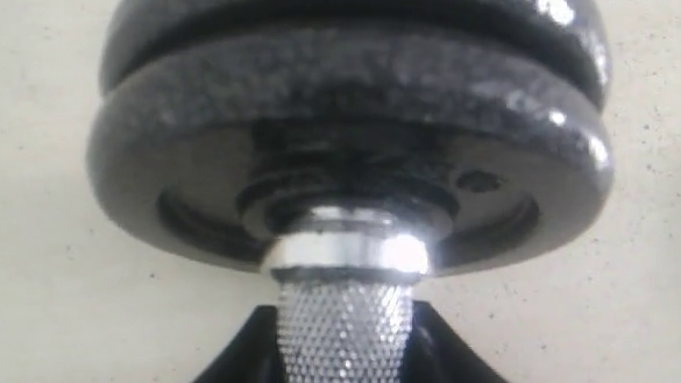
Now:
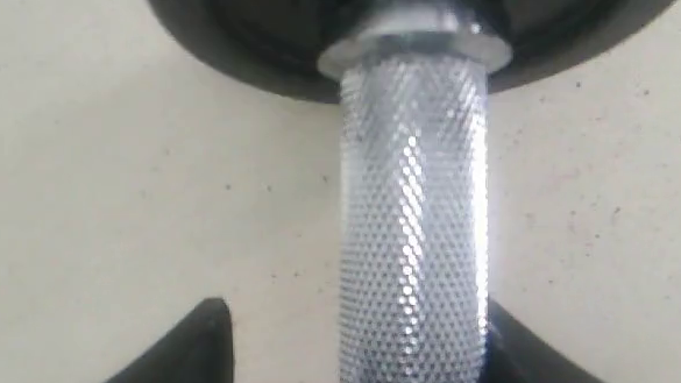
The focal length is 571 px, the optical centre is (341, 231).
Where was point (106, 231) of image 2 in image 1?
[22, 278]
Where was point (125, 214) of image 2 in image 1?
[47, 269]
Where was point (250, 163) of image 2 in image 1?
[187, 268]
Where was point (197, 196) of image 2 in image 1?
[124, 279]
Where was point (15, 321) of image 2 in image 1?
out of view
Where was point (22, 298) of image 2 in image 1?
out of view
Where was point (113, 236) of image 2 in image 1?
[26, 286]
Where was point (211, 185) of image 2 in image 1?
[141, 274]
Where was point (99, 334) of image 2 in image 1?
out of view
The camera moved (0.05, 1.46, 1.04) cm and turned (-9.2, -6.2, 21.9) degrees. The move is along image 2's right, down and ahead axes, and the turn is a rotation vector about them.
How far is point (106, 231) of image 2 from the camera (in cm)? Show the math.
Match in image 1: (22, 278)
Lens distortion: small
With the camera's turn undone = (22, 278) rotated by (9.2, 6.2, -21.9) degrees = (122, 285)
Shift in y = 285 - 231 = 54 px
Pixels from centre = 285 - 231 = 54 px
Depth = (focal length × move down - pixels from centre × move ahead) / shift = (571 × 1.46 - 54 × 1.04) / 54 = (833.66 - 56.16) / 54 = 777.5 / 54 = 14.4 cm
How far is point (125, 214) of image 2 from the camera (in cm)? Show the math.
Match in image 1: (47, 269)
Lens distortion: small
With the camera's turn undone = (47, 269) rotated by (9.2, 6.2, -21.9) degrees = (139, 269)
Shift in y = 269 - 214 = 55 px
Pixels from centre = 269 - 231 = 38 px
Depth = (focal length × move down - pixels from centre × move ahead) / shift = (571 × 1.46 - 38 × 1.04) / 55 = (833.66 - 39.52) / 55 = 794.14 / 55 = 14.4 cm
